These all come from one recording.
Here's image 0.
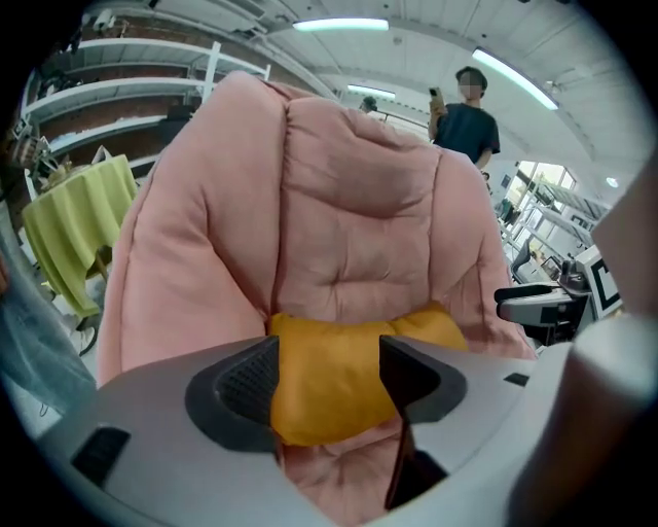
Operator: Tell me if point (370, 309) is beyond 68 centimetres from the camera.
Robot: Nope.
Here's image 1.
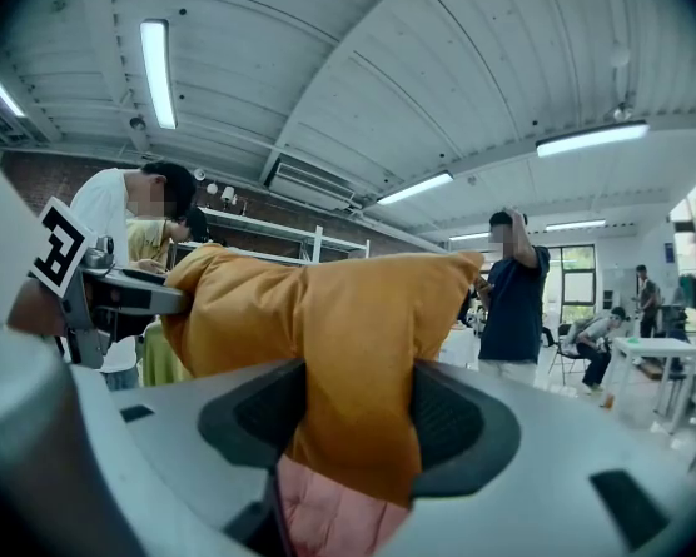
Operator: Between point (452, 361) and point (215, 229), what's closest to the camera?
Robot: Point (452, 361).
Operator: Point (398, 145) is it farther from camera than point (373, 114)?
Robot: Yep.
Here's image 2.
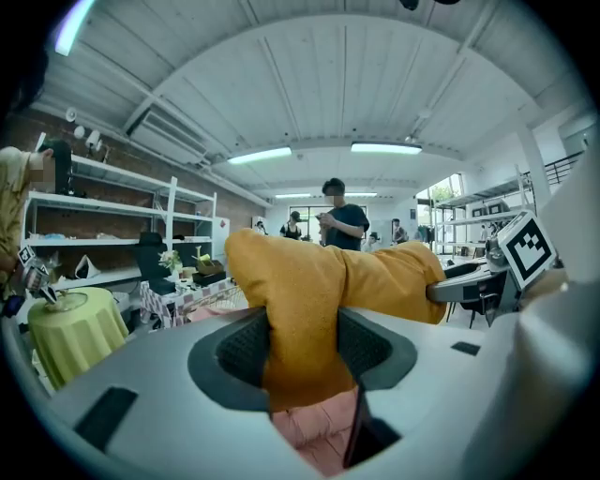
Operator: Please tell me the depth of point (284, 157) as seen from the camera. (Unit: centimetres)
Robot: 286.4 centimetres.
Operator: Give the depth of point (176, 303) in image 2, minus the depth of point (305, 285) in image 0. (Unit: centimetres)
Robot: 46.6 centimetres.
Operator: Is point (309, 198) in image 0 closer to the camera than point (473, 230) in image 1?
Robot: Yep.
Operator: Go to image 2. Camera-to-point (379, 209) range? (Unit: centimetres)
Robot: 471.1 centimetres.
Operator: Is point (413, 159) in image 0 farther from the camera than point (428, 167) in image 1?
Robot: Nope.
